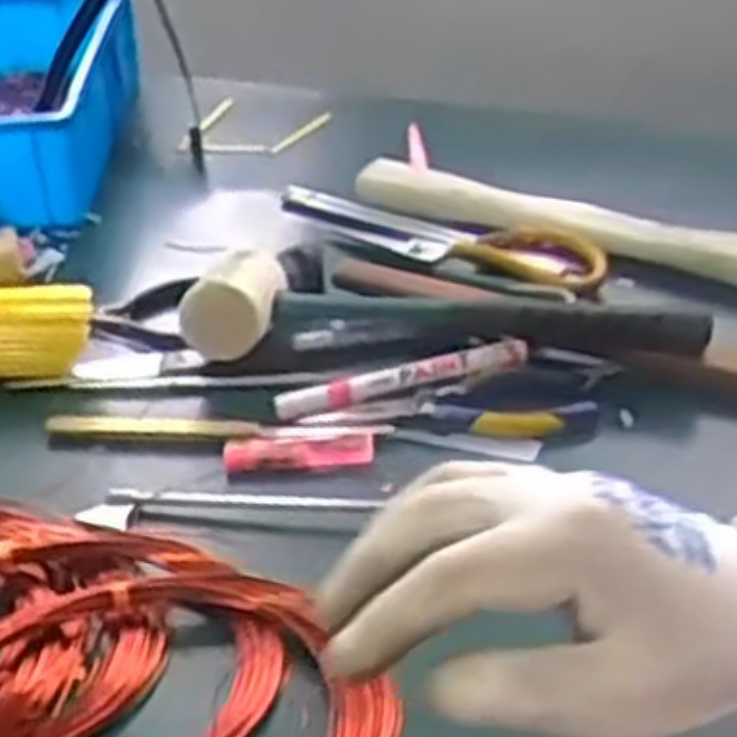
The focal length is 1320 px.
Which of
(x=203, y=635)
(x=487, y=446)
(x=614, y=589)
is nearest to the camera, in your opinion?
(x=614, y=589)

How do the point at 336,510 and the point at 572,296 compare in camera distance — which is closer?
the point at 336,510

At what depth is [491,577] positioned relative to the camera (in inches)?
14.23

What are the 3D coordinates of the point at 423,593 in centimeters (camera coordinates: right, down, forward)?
(1.5, 6.2, 36.4)

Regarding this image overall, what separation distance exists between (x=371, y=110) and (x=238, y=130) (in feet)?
0.408

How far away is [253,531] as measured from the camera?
0.661m

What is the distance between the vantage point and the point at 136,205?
3.143 feet

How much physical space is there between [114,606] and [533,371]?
0.283 metres

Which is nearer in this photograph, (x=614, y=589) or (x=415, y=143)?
(x=614, y=589)

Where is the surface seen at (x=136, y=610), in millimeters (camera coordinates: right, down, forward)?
(-108, 112, 601)

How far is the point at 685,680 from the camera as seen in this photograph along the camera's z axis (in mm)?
362

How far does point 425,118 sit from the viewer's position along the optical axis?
1069mm

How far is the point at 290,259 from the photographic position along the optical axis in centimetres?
82.2

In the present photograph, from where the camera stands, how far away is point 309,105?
3.753ft

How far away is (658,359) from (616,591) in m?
0.394

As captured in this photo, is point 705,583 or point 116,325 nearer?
point 705,583

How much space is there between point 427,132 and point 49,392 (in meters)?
0.423

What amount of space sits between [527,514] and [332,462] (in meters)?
0.332

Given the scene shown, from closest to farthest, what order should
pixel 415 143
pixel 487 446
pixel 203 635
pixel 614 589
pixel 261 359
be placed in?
pixel 614 589
pixel 203 635
pixel 487 446
pixel 261 359
pixel 415 143

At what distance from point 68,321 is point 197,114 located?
41.1 cm

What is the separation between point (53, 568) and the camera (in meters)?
0.617

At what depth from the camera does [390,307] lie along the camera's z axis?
2.502 ft

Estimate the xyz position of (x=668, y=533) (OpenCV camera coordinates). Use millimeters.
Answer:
(83, 46, 367)
